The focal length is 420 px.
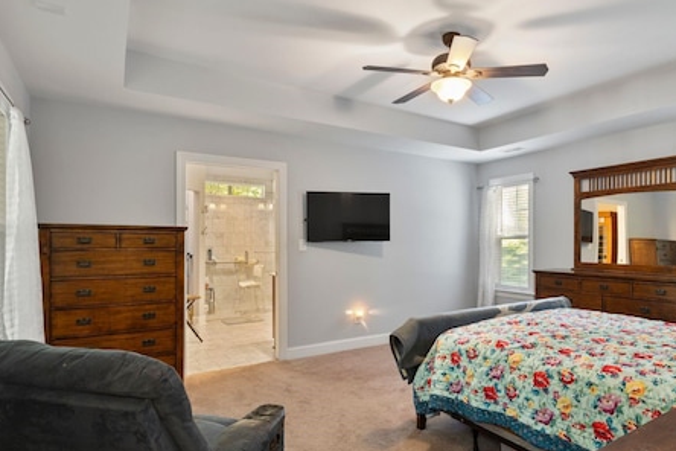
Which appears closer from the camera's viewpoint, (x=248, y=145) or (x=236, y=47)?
(x=236, y=47)

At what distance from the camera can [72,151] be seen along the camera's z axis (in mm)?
3851

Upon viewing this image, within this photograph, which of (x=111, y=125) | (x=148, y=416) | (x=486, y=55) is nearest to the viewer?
(x=148, y=416)

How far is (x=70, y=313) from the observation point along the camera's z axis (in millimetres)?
3178

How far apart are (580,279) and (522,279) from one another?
121 centimetres

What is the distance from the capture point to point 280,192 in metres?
4.63

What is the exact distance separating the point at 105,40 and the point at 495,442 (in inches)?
132

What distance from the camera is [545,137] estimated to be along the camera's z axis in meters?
4.44

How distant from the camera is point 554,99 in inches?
164

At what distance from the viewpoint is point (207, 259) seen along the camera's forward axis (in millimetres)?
7444

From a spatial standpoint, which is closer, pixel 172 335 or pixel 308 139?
pixel 172 335

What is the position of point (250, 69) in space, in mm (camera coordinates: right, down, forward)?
(-709, -1298, 3724)

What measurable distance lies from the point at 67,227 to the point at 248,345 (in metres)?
2.71

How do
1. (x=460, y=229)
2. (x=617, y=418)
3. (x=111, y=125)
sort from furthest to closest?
(x=460, y=229) → (x=111, y=125) → (x=617, y=418)

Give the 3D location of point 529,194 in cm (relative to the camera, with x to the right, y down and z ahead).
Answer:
(244, -39, 517)

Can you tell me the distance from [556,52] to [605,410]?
266 cm

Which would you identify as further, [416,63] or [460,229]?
[460,229]

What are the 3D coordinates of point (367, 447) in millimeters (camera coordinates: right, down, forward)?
(193, 1376, 2537)

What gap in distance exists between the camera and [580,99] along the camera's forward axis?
13.1 ft

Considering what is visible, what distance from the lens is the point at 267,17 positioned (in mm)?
2890

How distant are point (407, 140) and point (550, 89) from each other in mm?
1537

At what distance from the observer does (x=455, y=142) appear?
502cm

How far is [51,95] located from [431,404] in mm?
3779
